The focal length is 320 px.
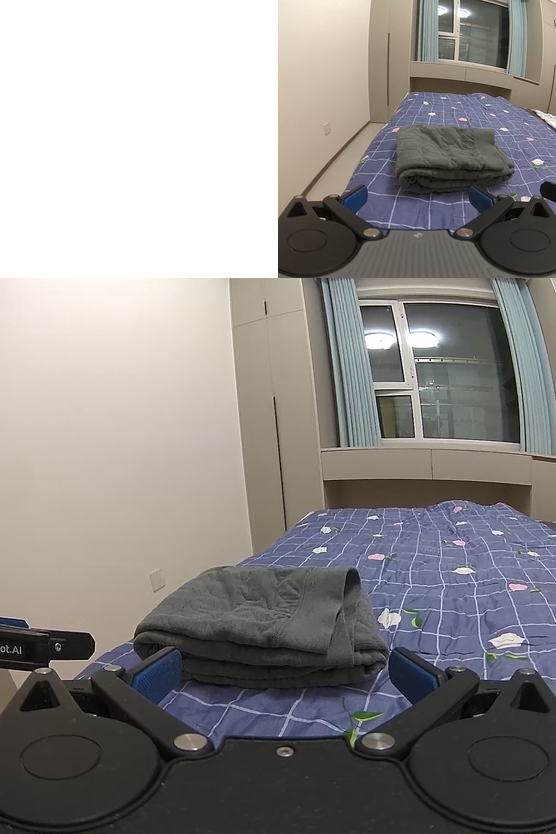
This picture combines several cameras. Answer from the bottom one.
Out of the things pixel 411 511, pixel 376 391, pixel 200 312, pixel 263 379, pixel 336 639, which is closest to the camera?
pixel 336 639

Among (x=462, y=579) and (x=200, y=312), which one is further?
(x=200, y=312)

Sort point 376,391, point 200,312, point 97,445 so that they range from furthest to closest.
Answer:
1. point 376,391
2. point 200,312
3. point 97,445

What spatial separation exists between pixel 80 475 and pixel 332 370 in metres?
2.004

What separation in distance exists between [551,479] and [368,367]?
1500 millimetres

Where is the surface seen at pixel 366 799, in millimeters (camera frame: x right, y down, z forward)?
(14, 39, 38)

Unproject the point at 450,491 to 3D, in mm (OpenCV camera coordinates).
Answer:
(1103, -426, 1809)

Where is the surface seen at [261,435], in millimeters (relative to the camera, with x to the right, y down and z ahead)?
(-111, -813, 2050)

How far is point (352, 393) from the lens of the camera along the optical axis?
2120mm

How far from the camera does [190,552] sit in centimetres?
168.8

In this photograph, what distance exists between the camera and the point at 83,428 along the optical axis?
1029 mm

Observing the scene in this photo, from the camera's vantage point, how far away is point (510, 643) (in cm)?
33.3

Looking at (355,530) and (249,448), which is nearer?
(355,530)

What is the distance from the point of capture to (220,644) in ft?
1.039

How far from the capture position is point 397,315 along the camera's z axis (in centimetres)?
195.7

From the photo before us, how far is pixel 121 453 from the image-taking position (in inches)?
48.39

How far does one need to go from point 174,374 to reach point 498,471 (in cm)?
192.3

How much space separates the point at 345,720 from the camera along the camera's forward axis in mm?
271

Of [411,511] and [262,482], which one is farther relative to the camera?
[262,482]

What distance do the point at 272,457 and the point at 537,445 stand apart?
6.482 feet

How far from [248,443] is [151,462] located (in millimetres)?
868

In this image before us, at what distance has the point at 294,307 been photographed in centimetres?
168.6

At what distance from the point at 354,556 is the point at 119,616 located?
1.022 m
